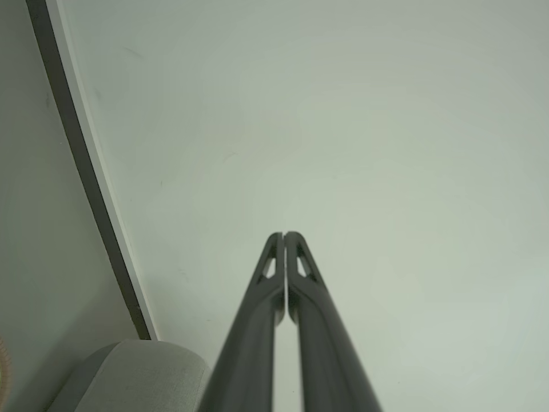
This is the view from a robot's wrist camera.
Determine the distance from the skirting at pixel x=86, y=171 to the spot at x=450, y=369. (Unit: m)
Looks like 1.308 m.

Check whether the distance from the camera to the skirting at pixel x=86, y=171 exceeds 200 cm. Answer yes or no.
No.

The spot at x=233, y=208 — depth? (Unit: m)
The spot at x=233, y=208 sits about 0.702 m away.

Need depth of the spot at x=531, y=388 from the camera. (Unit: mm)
Around 970 mm.

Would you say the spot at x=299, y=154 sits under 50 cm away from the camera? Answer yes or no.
No.

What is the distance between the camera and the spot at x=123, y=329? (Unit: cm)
Approximately 85.9 cm.

